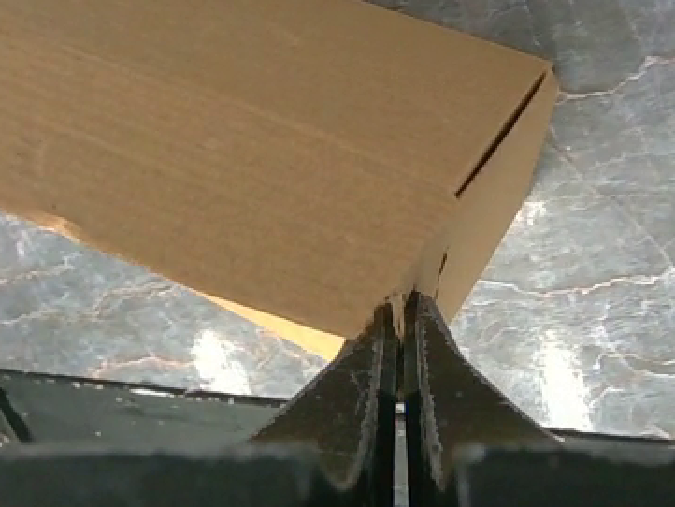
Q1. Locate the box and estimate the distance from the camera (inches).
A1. (189, 128), 6.3 inches

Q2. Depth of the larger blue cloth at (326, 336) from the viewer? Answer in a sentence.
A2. There isn't a larger blue cloth in this view.

